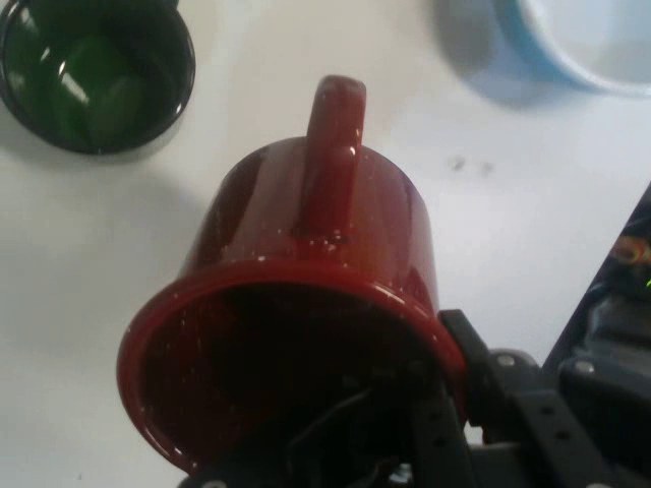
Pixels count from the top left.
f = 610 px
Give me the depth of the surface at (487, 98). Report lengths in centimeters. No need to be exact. 41 cm
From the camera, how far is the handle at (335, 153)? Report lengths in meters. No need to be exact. 0.14 m
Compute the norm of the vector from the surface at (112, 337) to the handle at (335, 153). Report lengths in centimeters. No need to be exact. 27 cm
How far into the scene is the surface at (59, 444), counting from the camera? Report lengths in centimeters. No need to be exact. 36 cm
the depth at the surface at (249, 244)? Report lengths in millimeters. 141 mm
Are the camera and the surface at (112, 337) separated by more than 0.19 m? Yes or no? yes
